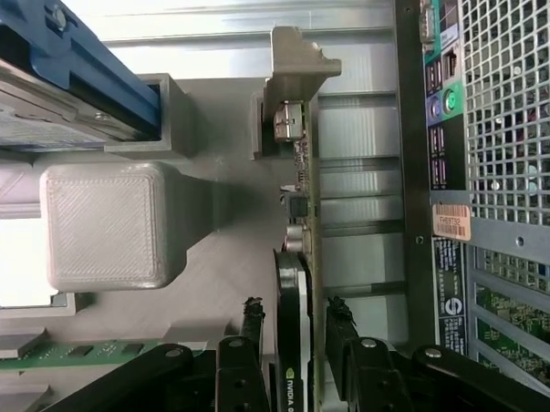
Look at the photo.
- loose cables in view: 0
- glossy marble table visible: 0
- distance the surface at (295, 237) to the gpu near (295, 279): 1.7 cm
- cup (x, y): can't see any cup
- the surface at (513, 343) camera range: 20.9 cm
